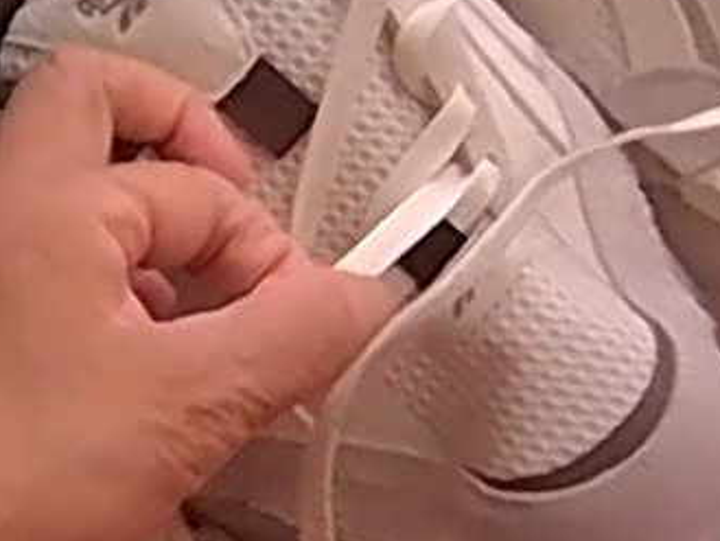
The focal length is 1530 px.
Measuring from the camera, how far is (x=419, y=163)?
34.0cm

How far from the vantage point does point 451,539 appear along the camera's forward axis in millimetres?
361

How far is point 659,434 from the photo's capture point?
0.342 metres

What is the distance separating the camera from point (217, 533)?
40.1 cm

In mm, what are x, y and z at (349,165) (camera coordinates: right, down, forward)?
(-3, -24, 341)

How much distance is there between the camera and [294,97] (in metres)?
0.339

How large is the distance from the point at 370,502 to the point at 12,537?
145mm

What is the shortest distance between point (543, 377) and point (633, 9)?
108 millimetres

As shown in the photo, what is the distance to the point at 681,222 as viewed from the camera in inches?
15.78

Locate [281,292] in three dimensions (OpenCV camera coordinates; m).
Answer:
(-0.015, 0.004, 0.286)

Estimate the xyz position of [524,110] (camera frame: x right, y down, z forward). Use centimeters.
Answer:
(4.0, -3.9, 37.0)

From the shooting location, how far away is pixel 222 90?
338 mm

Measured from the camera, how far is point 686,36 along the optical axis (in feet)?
1.273

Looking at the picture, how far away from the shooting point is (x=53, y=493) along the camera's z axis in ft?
0.807
